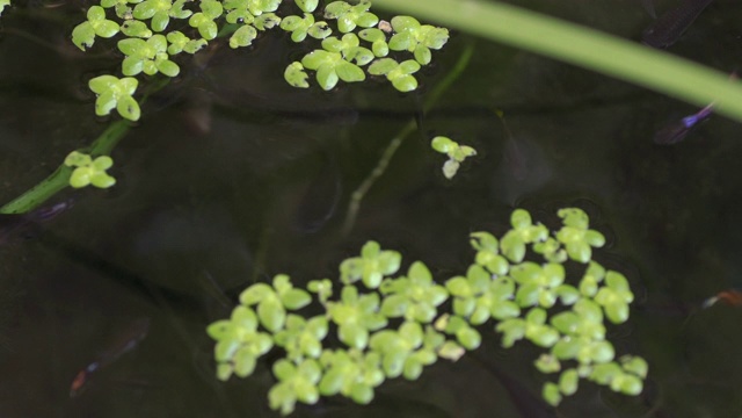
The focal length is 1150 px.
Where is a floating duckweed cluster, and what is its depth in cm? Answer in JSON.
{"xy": [430, 333], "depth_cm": 18.0}
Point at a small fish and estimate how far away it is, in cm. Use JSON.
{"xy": [111, 353], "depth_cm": 18.7}
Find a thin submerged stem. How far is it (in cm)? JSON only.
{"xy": [400, 138], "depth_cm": 20.2}
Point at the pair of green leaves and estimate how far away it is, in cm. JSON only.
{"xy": [89, 170], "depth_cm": 19.4}
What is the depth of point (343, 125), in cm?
20.3
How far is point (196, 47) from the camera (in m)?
0.203
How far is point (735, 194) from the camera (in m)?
0.197
